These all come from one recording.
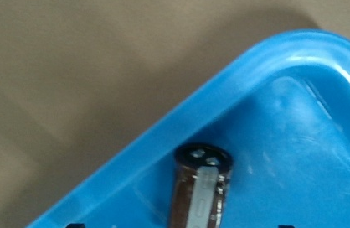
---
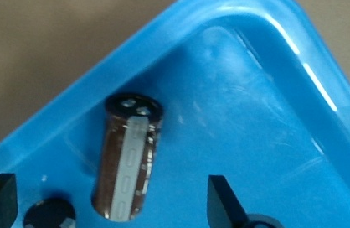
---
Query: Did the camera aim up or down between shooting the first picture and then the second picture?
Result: down
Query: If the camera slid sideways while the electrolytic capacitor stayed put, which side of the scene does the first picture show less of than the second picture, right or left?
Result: right
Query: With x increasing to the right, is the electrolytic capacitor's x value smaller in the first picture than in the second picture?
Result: no
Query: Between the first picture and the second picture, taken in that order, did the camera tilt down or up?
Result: down
